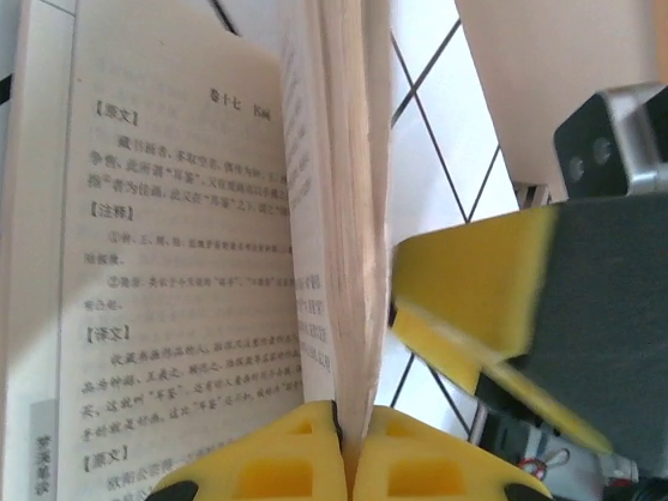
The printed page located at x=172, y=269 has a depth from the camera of fourteen centimetres.
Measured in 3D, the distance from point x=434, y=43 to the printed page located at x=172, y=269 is twenty-two centimetres.
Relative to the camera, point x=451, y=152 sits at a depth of thirty centimetres.
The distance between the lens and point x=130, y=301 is thirteen centimetres.
